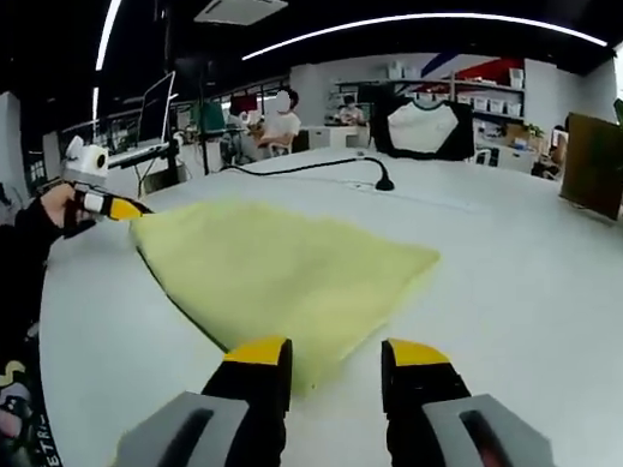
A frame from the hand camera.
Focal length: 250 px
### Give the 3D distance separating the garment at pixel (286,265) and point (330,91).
Around 643.4 cm, point to point.

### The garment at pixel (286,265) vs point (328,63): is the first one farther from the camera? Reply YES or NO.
NO

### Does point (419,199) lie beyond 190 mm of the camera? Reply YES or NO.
YES

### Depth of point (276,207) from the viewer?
About 42.2 cm from the camera.

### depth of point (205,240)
The depth is 30.3 cm.

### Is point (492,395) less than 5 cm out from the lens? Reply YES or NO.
NO

